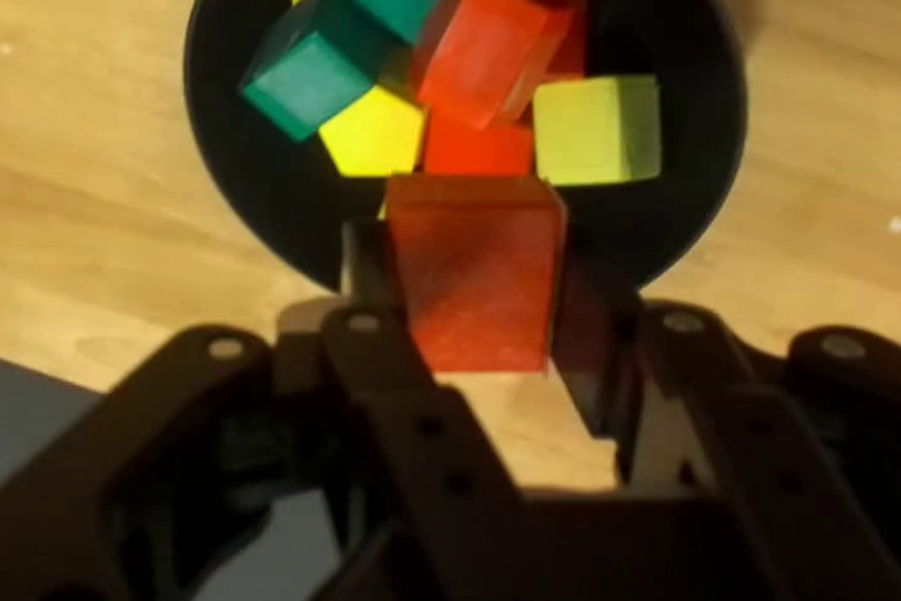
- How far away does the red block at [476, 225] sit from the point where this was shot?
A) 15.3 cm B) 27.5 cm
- A
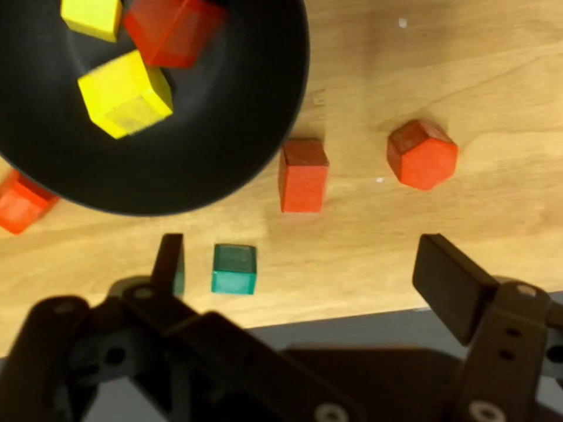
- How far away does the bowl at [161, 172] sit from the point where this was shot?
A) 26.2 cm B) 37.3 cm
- A
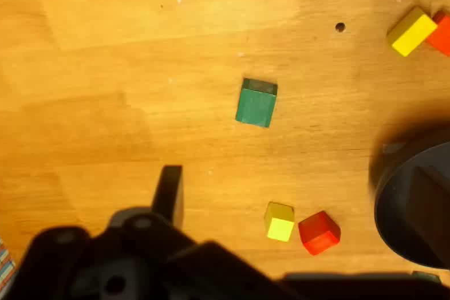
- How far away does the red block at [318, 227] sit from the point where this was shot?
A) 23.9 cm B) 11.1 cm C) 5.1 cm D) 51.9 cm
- D
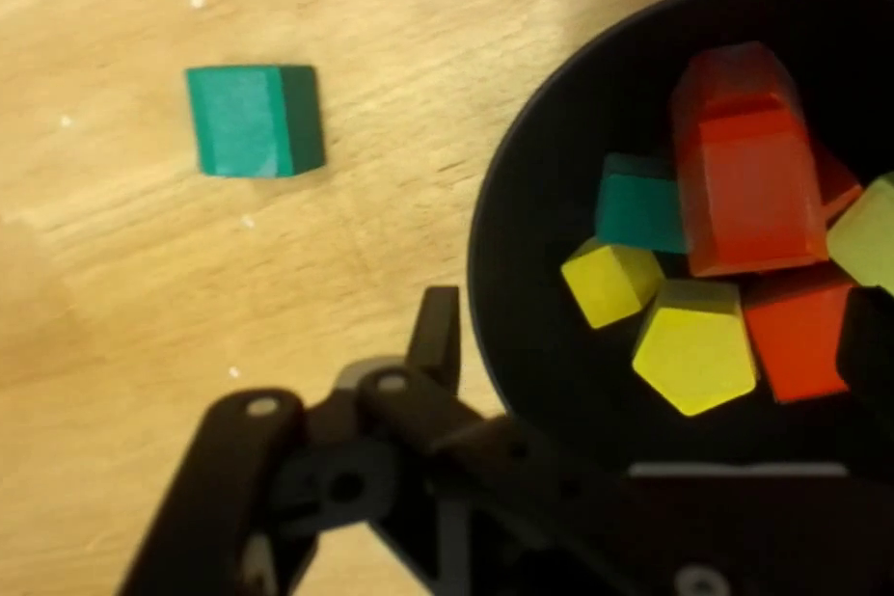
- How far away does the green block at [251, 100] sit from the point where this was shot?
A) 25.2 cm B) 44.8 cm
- A
